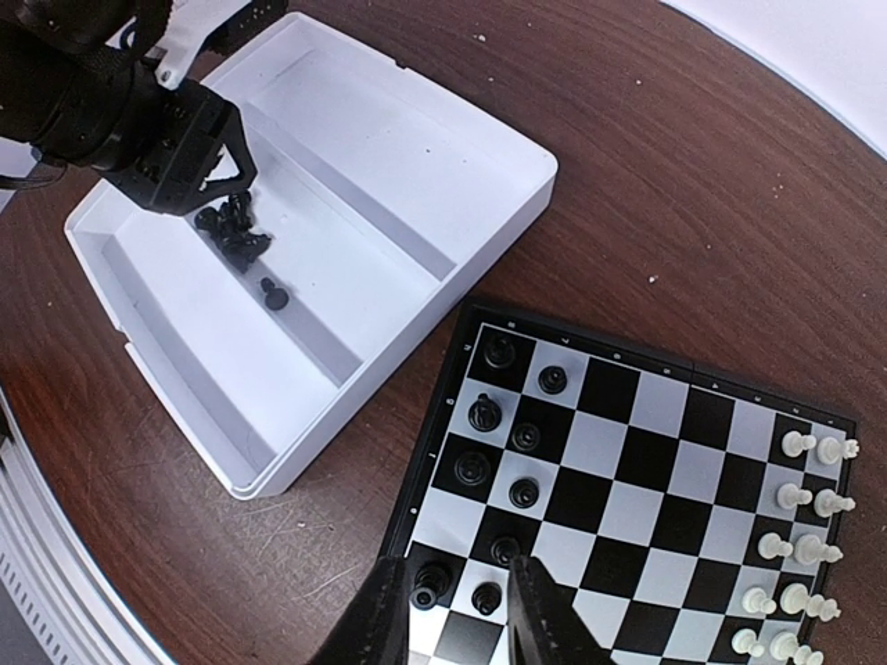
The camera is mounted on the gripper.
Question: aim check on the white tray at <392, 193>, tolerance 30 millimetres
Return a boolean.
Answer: False

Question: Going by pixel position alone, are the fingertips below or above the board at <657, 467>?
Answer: Below.

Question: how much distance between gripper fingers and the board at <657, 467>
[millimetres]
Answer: Approx. 185 millimetres.

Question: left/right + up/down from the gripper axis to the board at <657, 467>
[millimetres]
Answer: Right: 113 millimetres; down: 78 millimetres.

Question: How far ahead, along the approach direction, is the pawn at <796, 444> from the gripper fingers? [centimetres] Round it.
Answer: Approx. 12 centimetres.

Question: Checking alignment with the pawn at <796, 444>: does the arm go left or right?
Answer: Right.

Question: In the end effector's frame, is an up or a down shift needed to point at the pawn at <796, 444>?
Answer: Down.

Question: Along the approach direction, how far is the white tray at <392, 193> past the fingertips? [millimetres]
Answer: Approx. 257 millimetres.

